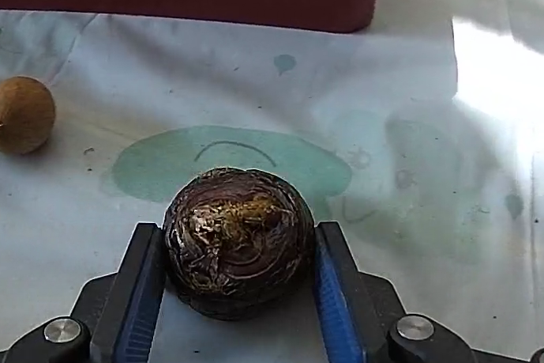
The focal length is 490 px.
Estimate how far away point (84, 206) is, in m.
0.138
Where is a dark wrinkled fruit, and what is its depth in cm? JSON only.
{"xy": [238, 245], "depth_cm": 10.5}
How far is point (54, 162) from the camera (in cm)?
14.8
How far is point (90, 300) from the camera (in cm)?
8.8
